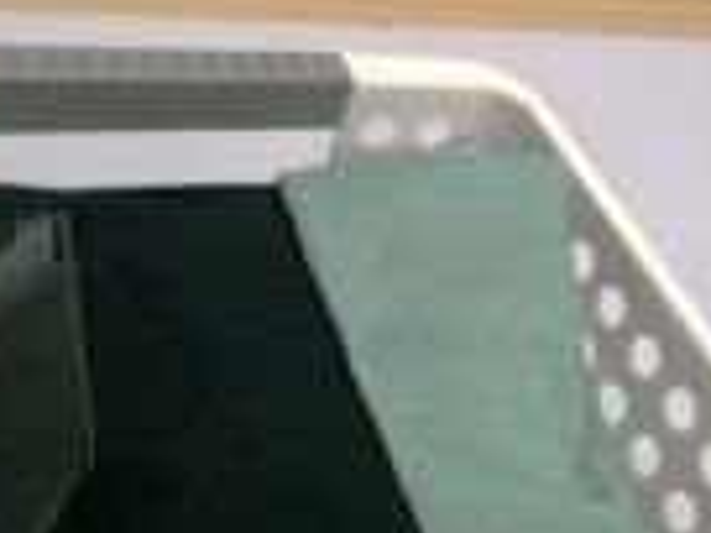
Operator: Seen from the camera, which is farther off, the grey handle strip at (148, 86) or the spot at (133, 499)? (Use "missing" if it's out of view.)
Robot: the grey handle strip at (148, 86)
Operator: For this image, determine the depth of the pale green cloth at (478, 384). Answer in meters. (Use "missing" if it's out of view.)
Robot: roughly 0.211 meters
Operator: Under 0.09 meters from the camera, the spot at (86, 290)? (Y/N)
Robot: N
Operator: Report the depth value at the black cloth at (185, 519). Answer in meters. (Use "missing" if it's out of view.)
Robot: roughly 0.181 meters
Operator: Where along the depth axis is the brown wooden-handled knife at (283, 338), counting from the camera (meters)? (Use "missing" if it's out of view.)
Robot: missing
